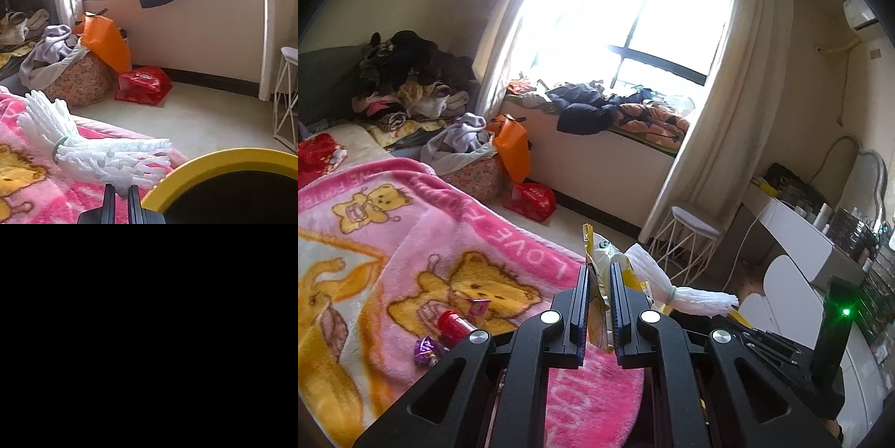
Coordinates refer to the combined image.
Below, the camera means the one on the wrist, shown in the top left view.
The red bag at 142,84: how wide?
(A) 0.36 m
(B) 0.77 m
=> A
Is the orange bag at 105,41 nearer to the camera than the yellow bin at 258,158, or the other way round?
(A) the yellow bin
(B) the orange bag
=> A
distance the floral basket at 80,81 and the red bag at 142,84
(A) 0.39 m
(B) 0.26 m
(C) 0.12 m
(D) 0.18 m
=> A
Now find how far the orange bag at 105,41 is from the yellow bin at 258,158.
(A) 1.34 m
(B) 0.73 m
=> A
